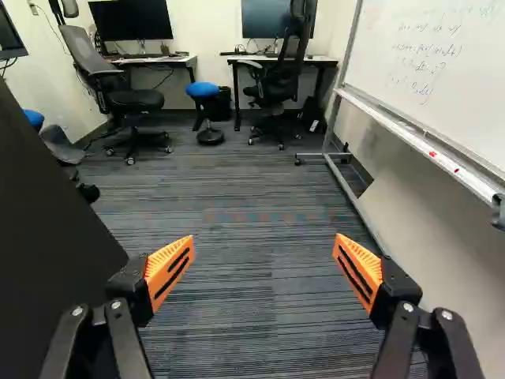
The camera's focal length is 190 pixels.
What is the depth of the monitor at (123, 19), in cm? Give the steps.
True size ≈ 80.5 cm
Endpoints: (94, 21), (168, 18)
Size in pixels = √((168 − 94)² + (21 − 18)²) = 74 px
Depth = focal length × true size ÷ size in pixels = 190 × 80.5 ÷ 74 = 206.7 cm
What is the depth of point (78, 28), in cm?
147.1
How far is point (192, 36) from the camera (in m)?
2.269
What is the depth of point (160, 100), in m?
1.724
